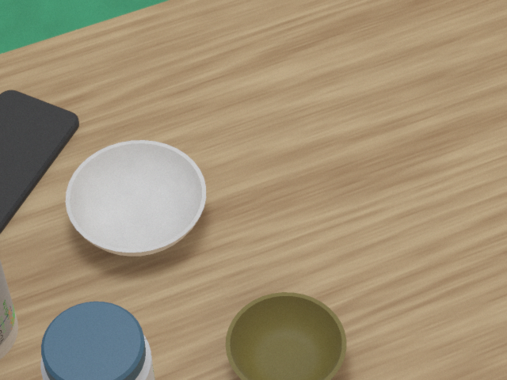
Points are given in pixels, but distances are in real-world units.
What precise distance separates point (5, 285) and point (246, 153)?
22.6 centimetres

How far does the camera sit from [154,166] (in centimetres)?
107.3

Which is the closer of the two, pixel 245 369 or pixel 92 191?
pixel 245 369

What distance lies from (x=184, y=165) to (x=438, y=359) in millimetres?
232

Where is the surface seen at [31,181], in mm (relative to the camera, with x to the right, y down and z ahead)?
(-165, -6, 1075)

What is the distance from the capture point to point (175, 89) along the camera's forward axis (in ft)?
3.730

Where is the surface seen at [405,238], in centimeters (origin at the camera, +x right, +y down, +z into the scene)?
(10.9, 3.5, 104.6)

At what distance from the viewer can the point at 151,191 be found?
107.2 cm

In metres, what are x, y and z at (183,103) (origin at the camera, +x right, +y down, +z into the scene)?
(-0.054, -0.067, 1.128)

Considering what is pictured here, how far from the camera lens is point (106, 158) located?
1066mm

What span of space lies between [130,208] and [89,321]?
0.738 ft

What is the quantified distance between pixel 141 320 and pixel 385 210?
0.197 m

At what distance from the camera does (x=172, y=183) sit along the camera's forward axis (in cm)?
106.9

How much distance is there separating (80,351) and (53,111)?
32.5 centimetres

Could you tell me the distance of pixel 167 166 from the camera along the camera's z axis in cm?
106.9

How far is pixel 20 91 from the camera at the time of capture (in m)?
1.140

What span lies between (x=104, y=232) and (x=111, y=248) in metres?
0.041

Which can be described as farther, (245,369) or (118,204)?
(118,204)

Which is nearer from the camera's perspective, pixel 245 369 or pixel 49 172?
pixel 245 369

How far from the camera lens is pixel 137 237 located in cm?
104.7

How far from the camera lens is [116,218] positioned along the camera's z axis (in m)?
1.058
